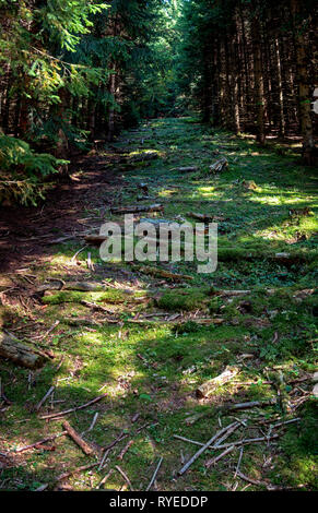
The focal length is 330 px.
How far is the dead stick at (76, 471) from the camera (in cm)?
311.7
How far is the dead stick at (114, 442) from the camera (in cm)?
351.0
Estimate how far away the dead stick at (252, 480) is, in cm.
295.9
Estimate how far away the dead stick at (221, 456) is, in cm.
323.0
